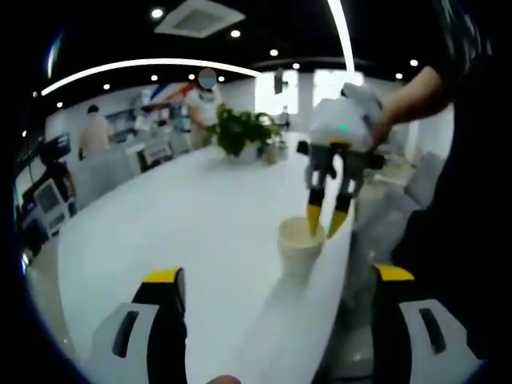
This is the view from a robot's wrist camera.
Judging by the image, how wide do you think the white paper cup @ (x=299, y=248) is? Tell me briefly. It's about 65 mm across.
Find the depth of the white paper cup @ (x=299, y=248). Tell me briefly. About 230 mm from the camera.
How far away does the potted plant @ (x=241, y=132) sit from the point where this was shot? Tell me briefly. 762 mm.
